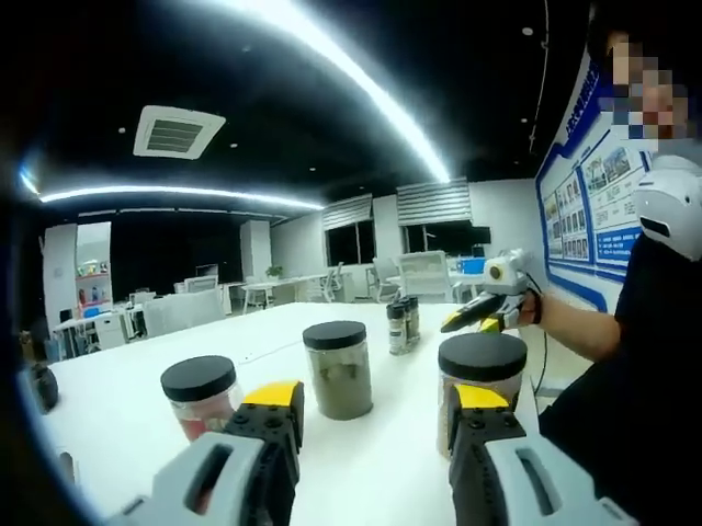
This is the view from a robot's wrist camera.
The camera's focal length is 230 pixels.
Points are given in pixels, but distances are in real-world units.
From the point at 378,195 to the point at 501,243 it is 287 centimetres.
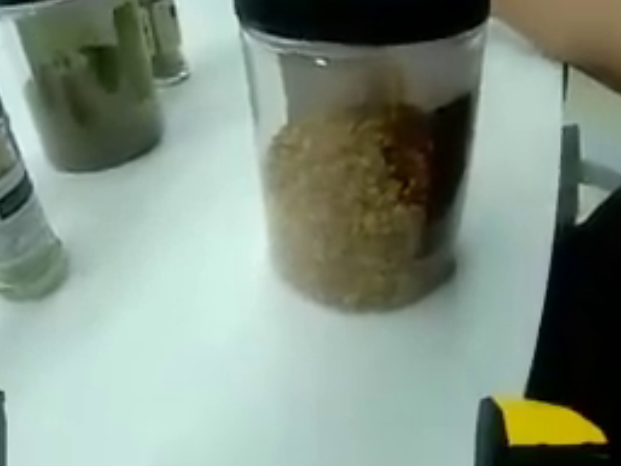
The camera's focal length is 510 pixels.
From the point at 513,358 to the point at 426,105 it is 10 centimetres.
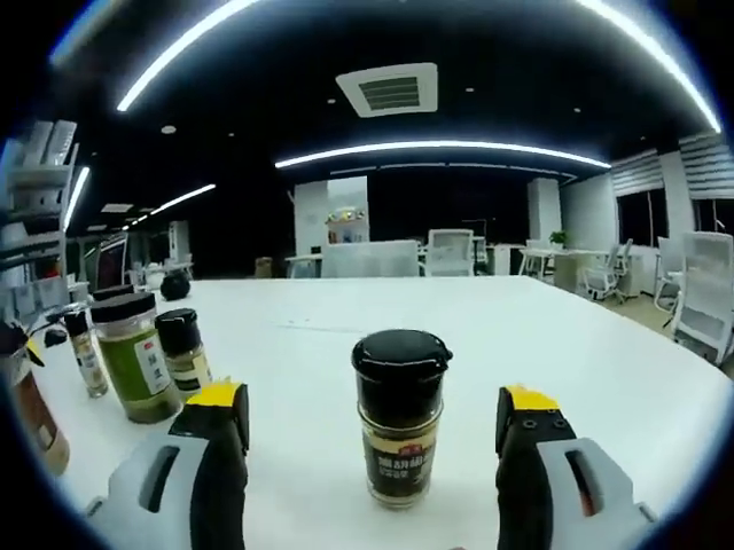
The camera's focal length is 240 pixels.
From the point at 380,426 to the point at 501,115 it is 348 centimetres.
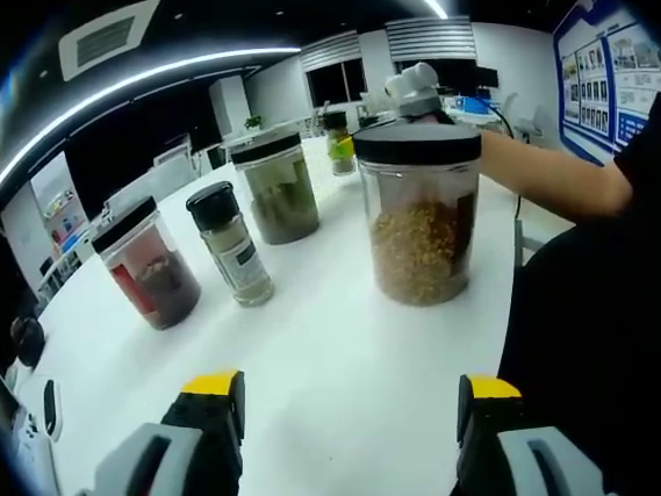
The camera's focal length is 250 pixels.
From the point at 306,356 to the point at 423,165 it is 14 centimetres.
